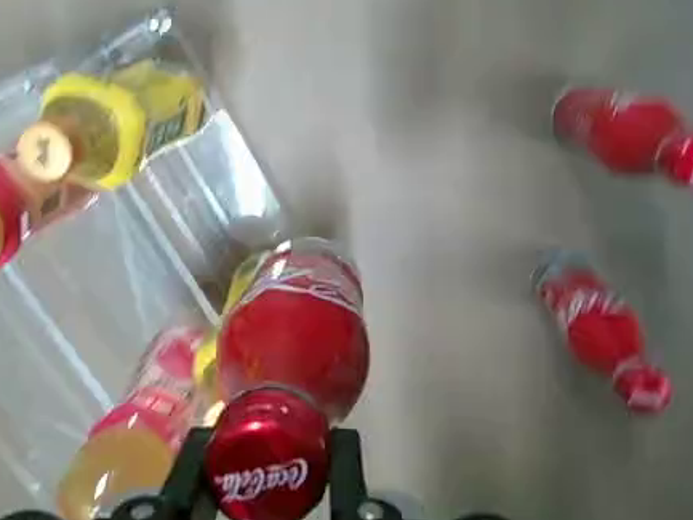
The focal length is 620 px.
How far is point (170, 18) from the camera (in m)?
0.495
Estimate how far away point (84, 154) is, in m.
0.328
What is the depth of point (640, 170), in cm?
36.8
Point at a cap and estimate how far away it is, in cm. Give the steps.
Position in the image: (268, 456)
Edges: (205, 458), (328, 458)
Apparent size = 328 - 205 = 123 px
Actual size: about 2.6 cm
Distance = focal length * actual size / apparent size = 620 * 2.6 / 123 = 13.1 cm
